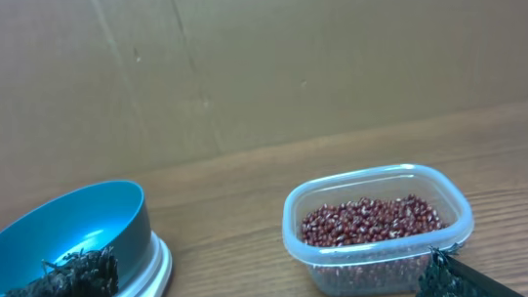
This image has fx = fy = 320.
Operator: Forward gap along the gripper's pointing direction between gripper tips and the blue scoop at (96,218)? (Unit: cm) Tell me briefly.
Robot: I'd say 25.2 centimeters.
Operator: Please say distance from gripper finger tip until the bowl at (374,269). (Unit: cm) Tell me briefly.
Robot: 19.6 centimeters, roughly.
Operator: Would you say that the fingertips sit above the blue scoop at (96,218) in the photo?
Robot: No.
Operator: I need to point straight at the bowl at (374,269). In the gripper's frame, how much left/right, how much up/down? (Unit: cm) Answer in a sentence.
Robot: The gripper should go 8.3 centimeters to the right and 12.5 centimeters down.
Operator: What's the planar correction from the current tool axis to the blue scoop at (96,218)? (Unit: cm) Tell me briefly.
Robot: It's 22.4 centimeters to the left and 16.9 centimeters down.
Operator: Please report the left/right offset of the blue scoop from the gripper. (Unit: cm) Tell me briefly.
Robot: 22.4 centimeters to the left, approximately.
